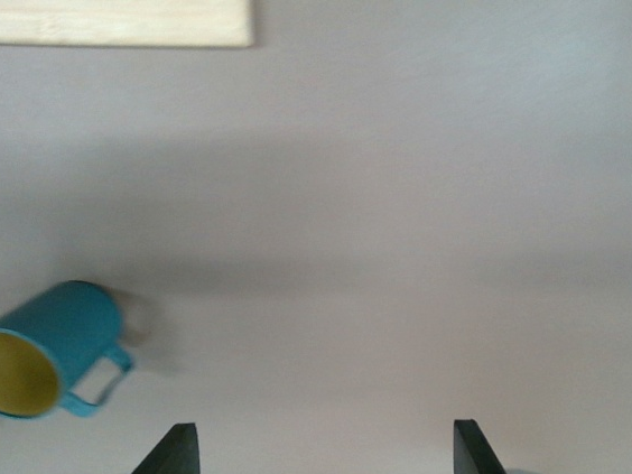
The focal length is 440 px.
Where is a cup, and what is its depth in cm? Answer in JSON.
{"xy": [50, 341], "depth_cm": 32.0}
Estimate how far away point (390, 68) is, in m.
0.331
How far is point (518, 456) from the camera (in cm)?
46.7
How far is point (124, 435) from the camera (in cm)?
46.4
